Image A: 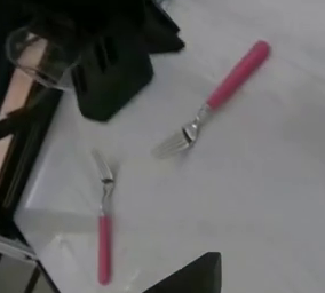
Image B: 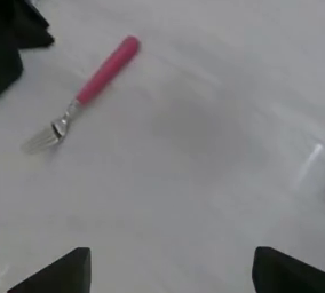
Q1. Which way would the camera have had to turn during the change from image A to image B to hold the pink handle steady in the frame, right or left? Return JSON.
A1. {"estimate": "left"}

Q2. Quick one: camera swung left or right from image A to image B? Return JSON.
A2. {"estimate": "right"}

